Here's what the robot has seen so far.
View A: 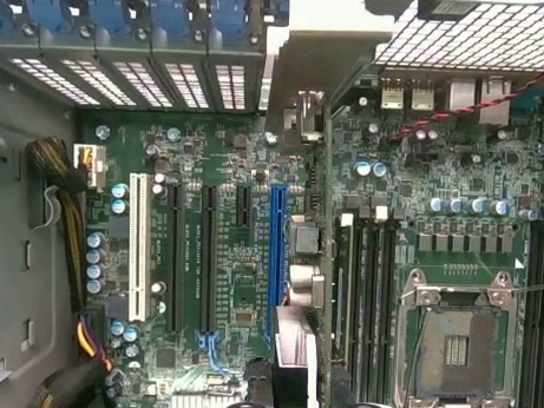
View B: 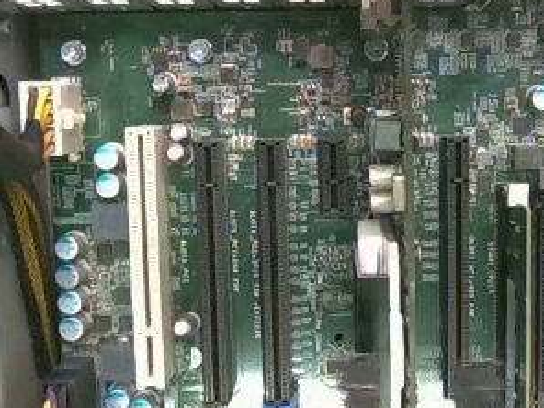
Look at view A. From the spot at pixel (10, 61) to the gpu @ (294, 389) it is 6.5 inches.
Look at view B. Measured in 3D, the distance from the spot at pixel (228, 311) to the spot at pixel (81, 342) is 2.0 inches.
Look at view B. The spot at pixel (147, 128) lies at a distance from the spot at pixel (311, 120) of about 2.1 inches.
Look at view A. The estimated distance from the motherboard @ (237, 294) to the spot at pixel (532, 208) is 7.5 inches.
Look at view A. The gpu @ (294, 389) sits 4.8 inches from the camera.
